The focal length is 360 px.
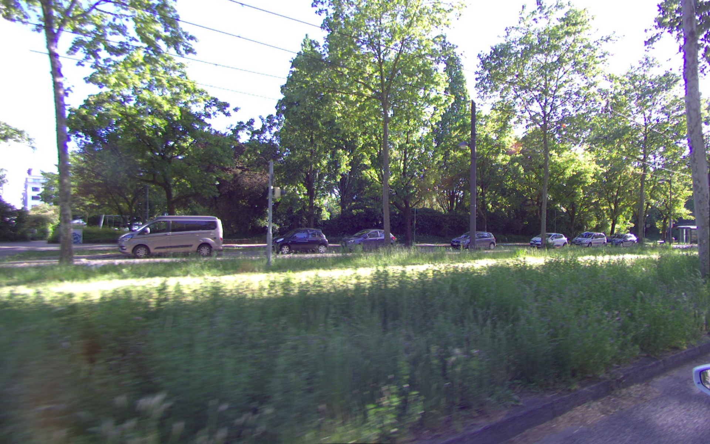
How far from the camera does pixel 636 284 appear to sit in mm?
5778

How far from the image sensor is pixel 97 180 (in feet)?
93.8

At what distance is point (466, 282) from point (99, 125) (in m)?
21.4

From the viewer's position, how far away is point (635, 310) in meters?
4.98

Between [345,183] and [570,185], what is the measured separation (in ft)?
76.9

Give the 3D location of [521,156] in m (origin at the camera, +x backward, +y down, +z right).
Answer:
(-36.15, -6.48, 16.28)

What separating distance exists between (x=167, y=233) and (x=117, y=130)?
764cm

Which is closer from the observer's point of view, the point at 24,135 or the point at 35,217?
the point at 24,135

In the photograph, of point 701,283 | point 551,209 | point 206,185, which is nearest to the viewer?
point 701,283

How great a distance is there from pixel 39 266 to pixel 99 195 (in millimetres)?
20823

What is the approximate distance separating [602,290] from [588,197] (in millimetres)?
56533

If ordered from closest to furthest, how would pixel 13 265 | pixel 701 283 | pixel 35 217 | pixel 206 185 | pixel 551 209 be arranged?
1. pixel 701 283
2. pixel 13 265
3. pixel 206 185
4. pixel 35 217
5. pixel 551 209

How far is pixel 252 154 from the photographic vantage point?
26.9m

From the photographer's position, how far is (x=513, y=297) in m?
4.45

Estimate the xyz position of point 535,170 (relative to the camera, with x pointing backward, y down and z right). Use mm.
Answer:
(-39606, -5637, 19367)

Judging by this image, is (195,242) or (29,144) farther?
(29,144)

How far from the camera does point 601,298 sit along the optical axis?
4.53 m

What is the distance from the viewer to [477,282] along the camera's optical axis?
5222 millimetres

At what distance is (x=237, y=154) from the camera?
26547 mm

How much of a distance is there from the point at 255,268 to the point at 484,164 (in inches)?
1048

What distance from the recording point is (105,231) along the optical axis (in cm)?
2873

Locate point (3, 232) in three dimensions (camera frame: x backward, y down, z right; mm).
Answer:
(-26635, 538, -25880)

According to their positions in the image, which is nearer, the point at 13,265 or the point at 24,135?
the point at 13,265
